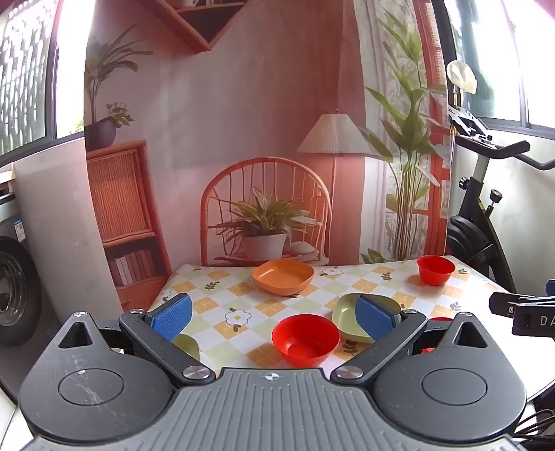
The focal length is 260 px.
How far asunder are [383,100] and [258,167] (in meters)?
0.477

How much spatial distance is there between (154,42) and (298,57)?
431 millimetres

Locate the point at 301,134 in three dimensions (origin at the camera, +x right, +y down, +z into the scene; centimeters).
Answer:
(8.6, -29.5, 72.3)

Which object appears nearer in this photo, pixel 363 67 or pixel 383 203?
pixel 363 67

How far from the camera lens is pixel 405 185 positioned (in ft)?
2.723

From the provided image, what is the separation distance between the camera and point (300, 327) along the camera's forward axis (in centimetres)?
47.4

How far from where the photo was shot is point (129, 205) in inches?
28.24

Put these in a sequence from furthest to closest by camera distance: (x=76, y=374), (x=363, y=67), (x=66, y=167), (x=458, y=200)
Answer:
(x=458, y=200)
(x=66, y=167)
(x=363, y=67)
(x=76, y=374)

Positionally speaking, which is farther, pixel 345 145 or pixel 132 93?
pixel 345 145

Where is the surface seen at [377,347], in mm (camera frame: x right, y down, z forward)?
(33, 35, 71)

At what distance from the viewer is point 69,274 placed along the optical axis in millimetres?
1022

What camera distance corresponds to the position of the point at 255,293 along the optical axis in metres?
0.654

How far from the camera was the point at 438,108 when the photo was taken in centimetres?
74.0

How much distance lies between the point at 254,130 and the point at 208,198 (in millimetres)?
244

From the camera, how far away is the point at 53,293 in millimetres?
1032

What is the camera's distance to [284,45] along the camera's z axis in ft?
2.021

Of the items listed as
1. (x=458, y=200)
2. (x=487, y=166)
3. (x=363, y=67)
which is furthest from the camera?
(x=458, y=200)

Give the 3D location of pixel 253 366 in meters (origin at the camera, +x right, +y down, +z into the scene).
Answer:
(-0.034, 0.238, 0.426)

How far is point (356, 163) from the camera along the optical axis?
30.78 inches

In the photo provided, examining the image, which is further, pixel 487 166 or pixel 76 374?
pixel 487 166

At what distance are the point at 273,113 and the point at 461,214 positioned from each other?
34.64 inches

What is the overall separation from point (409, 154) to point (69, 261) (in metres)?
1.565

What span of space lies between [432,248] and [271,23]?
39.12 inches
